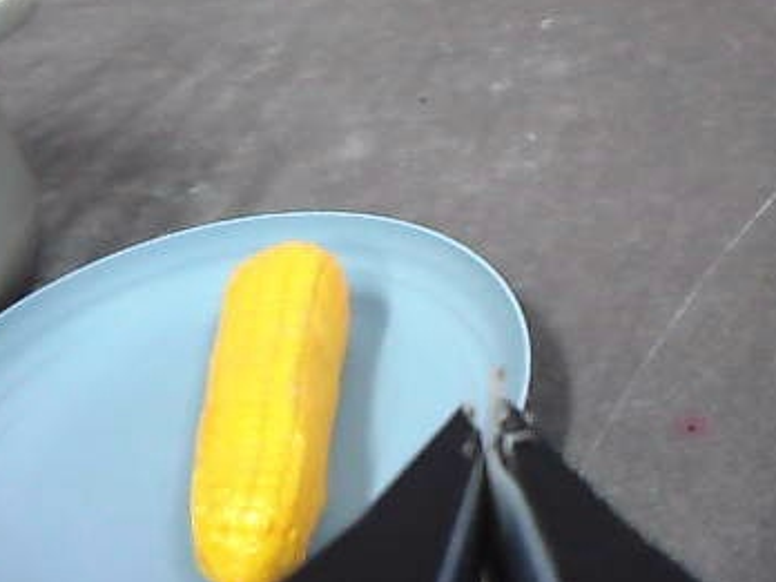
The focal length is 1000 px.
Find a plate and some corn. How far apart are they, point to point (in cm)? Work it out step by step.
Plate: at (21, 485), depth ~ 30.9 cm
Corn: at (275, 371), depth ~ 28.9 cm
Gap in the image plane ~ 9.0 cm
Depth gap = 30.9 - 28.9 = 2.0 cm
Total distance = sqrt(gap in the image plane**2 + depth gap**2) = sqrt(9.0**2 + 2.0**2) = 9.2 cm
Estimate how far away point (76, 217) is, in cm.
46.7
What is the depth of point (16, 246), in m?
0.37
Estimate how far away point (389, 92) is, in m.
0.54
